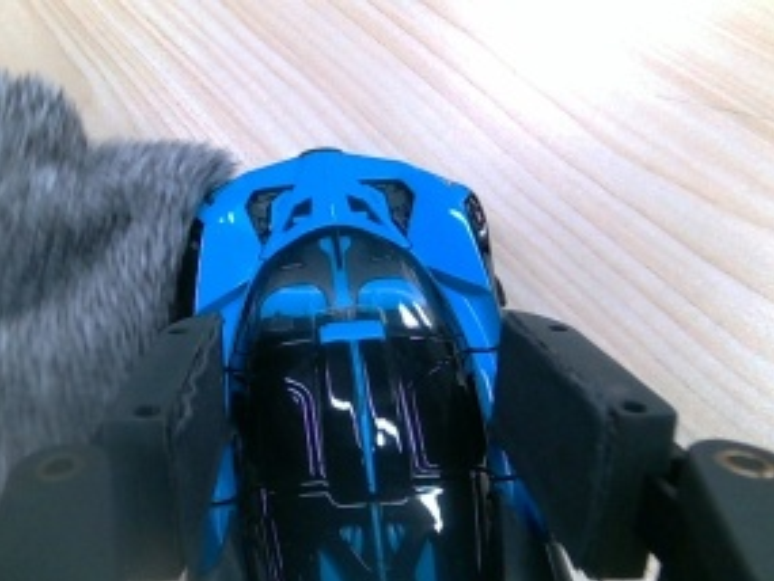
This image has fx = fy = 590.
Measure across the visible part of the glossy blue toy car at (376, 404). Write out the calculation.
Physical size ~ 4.1 cm
Edges: (235, 421), (491, 391)
Apparent size = sqrt((491 - 235)**2 + (421 - 391)**2) = 258 px
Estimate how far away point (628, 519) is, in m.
0.07
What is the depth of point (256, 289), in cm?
10.6
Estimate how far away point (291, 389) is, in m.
0.09
